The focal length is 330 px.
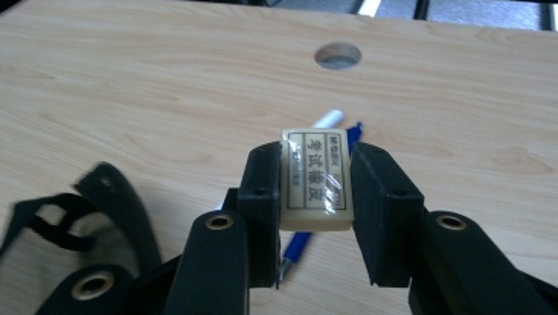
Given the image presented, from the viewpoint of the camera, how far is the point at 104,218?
0.250 m

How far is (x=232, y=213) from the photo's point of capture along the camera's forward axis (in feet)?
0.243

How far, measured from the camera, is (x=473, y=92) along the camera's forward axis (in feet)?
0.970

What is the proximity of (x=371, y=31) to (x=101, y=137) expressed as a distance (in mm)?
309

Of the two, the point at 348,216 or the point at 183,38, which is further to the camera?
the point at 183,38

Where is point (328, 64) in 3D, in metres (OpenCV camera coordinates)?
(0.053, -0.100, 0.354)

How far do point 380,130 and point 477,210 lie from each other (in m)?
0.097

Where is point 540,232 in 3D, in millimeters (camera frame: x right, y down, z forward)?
(170, 49, 212)

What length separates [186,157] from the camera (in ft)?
0.955

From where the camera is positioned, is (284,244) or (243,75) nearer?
(284,244)

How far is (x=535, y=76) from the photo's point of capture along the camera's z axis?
29.8 centimetres

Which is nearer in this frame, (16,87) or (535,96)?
(535,96)

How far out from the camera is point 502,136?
26.2 centimetres

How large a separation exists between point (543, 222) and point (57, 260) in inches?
13.34

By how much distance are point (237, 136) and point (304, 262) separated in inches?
5.18

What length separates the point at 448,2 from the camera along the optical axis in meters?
1.376

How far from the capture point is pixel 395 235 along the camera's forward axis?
7.5 cm

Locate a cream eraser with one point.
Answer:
(317, 177)
